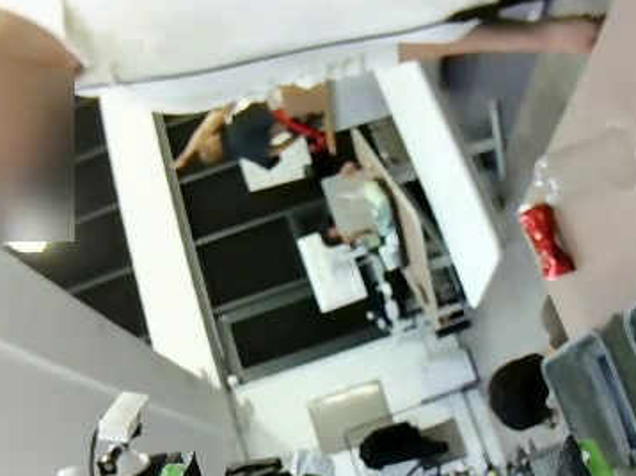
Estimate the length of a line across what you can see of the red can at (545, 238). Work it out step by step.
True span ≈ 12.3 cm
Opposite edges: (530, 202), (560, 274)
Span in the image = √((560 - 530)² + (274 - 202)²) = 78 px
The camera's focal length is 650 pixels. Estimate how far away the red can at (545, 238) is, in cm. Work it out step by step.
Depth = focal length · true span / span in the image = 650 · 12.3 / 78 = 102.5 cm
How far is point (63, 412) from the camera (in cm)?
278.5
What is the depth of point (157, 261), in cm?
521.0
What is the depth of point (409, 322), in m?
5.514
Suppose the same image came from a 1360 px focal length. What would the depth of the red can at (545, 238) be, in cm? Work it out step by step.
Depth = focal length · true span / span in the image = 1360 · 12.3 / 78 = 214.5 cm
